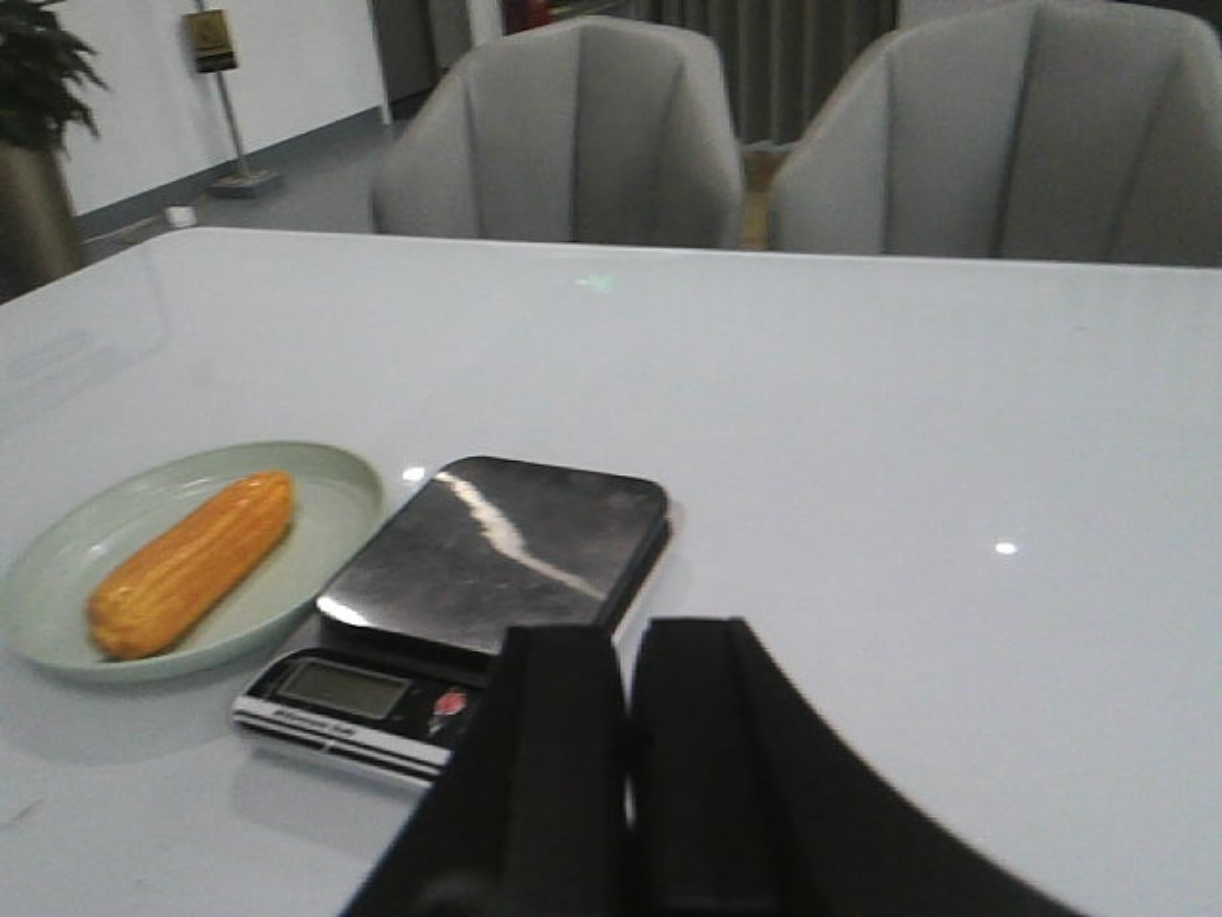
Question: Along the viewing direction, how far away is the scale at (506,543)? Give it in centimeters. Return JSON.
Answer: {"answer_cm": 45.9}

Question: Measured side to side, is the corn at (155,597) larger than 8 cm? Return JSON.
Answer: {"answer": false}

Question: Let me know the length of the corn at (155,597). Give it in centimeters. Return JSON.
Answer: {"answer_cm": 12.8}

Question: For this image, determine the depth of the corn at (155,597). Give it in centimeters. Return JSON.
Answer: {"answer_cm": 45.0}

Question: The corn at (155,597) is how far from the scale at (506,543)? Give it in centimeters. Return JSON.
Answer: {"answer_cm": 16.8}

